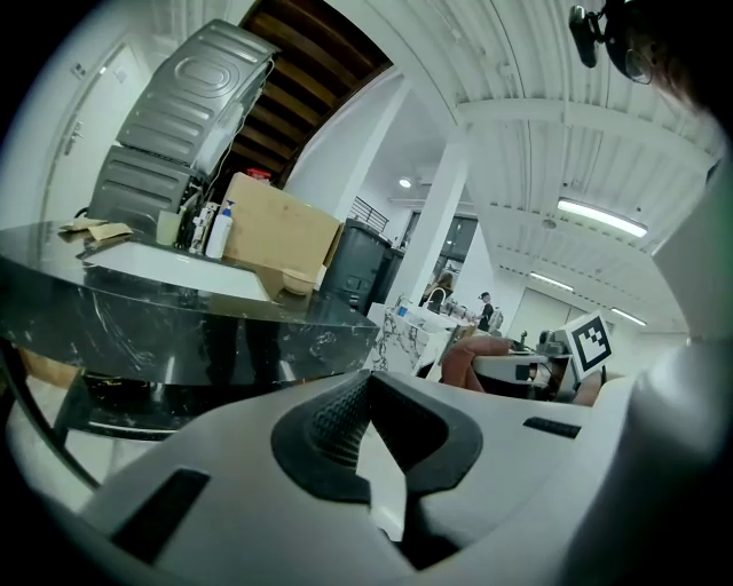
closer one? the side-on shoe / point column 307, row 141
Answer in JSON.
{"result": null}
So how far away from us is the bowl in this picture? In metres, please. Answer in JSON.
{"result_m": 0.48}
